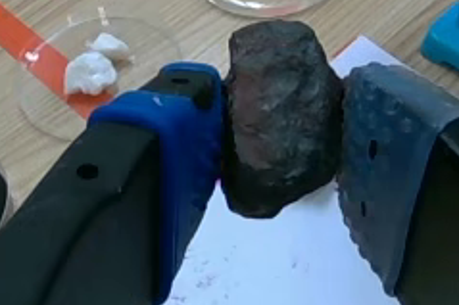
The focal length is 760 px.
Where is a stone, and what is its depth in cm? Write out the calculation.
Location: (281, 87)
Endpoints: (226, 118), (339, 121)
Size in pixels = sqrt((339 - 226)^2 + (121 - 118)^2) = 113 px
Physical size ≈ 2.2 cm
Depth = focal length * physical size / size in pixels = 760 * 2.2 / 113 = 14.8 cm
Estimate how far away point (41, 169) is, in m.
0.379
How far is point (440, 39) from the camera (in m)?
0.381
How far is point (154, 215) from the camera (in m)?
0.121
